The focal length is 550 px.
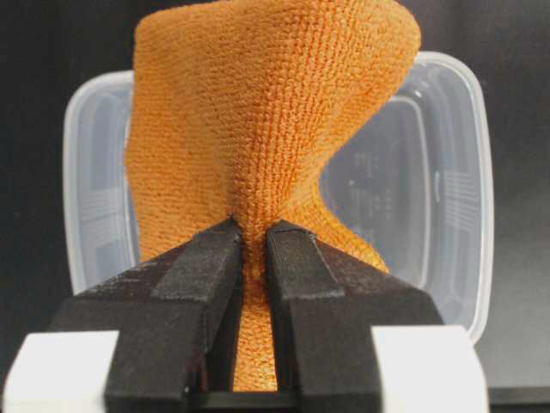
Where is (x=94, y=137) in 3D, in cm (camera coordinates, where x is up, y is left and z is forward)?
(3.7, 9.6, 30.8)

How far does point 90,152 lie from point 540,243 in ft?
0.901

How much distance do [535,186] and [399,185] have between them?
3.29 inches

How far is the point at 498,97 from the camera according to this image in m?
0.329

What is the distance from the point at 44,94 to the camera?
0.350 metres

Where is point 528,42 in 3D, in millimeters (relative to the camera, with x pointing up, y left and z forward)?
(96, -157, 324)

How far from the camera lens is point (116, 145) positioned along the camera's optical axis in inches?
12.81

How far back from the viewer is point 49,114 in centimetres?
35.1

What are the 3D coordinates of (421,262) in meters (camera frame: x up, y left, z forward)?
(-0.037, -0.096, 0.337)

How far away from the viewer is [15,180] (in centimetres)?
35.7

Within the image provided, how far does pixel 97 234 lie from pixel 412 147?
0.193 meters

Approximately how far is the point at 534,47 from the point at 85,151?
269 mm

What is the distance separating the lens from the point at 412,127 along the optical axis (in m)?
0.327

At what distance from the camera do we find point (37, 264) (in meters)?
0.361

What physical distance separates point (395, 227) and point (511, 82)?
0.111 m

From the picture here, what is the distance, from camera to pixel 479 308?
301mm

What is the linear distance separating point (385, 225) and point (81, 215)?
18.0 cm

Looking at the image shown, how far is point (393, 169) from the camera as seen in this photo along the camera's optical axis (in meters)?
0.335
